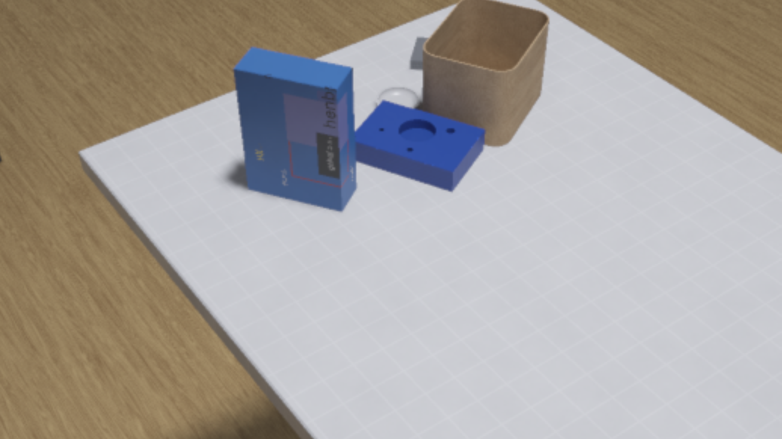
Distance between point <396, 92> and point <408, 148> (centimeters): 14.6
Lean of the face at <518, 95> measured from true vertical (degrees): 0
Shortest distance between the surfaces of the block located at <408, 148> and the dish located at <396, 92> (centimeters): 0.7
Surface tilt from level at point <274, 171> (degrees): 90
